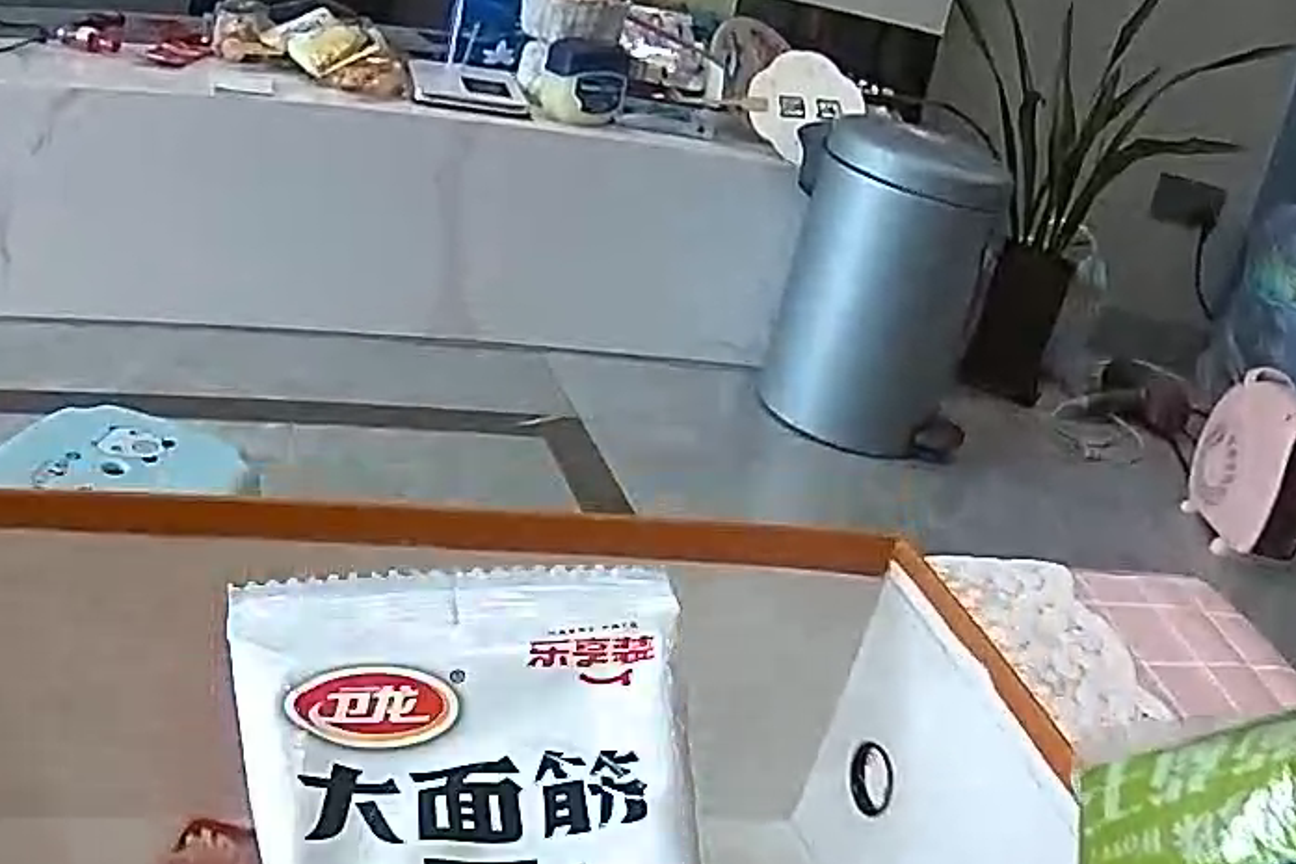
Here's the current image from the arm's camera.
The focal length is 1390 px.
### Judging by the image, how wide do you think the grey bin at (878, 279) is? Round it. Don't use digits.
twenty-three centimetres

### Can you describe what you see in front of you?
I see a white snack packet with Chinese lettering in an orange-rimmed box, with a metallic pedal bin, a potted plant and a cluttered ledge in the room beyond.

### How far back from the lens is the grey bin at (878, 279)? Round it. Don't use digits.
one hundred sixty centimetres

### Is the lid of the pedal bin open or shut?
The lid of the pedal bin is shut.

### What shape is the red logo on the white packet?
An oval.

